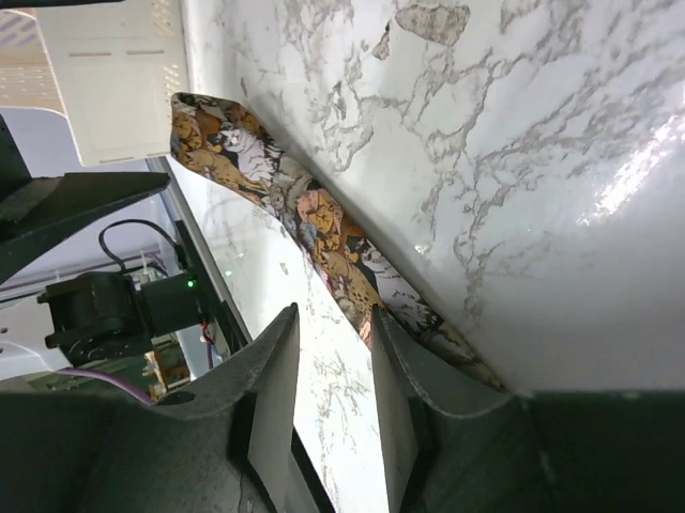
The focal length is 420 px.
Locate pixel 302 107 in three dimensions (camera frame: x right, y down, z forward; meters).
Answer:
(-0.016, -0.064, 0.178)

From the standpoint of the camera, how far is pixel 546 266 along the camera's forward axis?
97 mm

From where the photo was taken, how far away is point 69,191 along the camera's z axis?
21.8 centimetres

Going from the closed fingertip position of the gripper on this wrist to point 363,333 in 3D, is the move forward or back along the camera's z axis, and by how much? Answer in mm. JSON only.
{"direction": "forward", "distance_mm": 23}

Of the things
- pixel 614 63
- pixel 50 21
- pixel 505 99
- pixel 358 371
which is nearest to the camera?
pixel 614 63

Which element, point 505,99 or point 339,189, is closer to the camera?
point 505,99

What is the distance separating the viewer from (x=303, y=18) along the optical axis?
0.522 ft

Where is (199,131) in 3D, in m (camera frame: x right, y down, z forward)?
(-0.070, -0.063, 0.208)

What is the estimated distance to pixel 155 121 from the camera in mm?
333

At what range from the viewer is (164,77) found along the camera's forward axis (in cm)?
31.6

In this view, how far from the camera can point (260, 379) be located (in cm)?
8.4

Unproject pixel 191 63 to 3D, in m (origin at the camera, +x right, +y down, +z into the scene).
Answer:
(-0.111, -0.144, 0.309)

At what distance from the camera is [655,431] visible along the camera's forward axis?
0.032m

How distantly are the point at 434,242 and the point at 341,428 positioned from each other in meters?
0.152

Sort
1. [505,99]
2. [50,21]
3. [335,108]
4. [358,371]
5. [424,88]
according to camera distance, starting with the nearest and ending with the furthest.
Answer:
[505,99]
[424,88]
[335,108]
[358,371]
[50,21]

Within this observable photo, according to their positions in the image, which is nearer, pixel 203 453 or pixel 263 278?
pixel 203 453

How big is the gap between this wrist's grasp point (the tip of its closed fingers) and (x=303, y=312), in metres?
0.095

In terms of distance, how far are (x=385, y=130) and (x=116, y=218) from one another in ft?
2.364

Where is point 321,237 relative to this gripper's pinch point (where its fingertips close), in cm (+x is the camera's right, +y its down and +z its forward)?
(-0.6, -2.9, 2.4)

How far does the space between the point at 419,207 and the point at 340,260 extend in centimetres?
4.7

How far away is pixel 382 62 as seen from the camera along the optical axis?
0.127 meters

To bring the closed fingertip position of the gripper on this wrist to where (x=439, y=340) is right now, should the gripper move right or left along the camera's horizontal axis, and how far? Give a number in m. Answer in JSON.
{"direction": "right", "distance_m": 0.034}

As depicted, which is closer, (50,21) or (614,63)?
(614,63)

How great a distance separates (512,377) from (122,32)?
0.321 metres

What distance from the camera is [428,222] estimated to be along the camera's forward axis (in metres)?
0.128

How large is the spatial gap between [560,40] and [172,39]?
0.302 m

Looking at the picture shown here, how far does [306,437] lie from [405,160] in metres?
0.244
